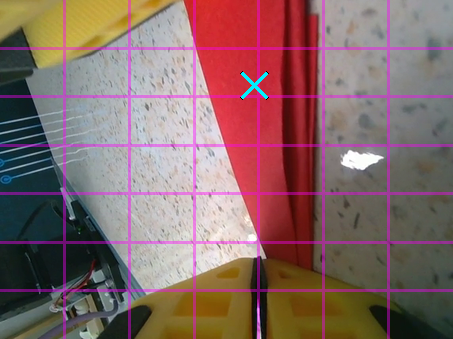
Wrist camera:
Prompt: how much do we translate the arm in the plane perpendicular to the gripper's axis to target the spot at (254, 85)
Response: left by 0.2 cm, up by 5.6 cm

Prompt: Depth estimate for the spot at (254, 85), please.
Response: 7.1 cm

